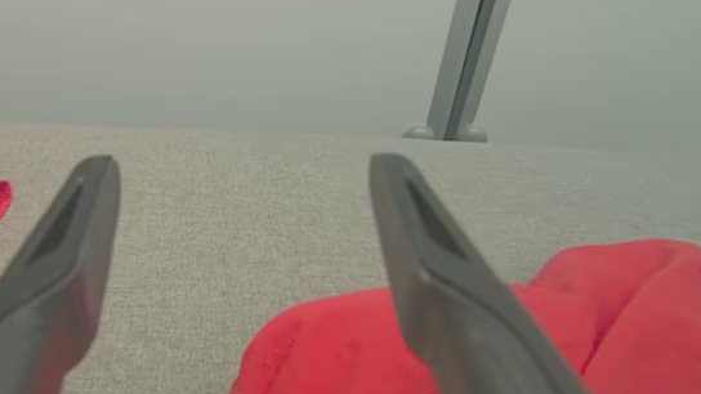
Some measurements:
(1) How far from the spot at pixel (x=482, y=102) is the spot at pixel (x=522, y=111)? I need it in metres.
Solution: Estimated: 0.056 m.
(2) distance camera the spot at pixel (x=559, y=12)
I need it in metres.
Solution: The depth is 0.766 m.
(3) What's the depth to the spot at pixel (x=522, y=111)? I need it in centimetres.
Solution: The depth is 84.2 cm.
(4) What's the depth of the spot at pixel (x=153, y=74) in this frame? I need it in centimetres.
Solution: Its depth is about 69.7 cm.
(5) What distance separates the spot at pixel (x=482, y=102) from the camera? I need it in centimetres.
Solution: Around 82.2 cm.
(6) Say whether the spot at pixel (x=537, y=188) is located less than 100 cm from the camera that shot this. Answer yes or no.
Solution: yes
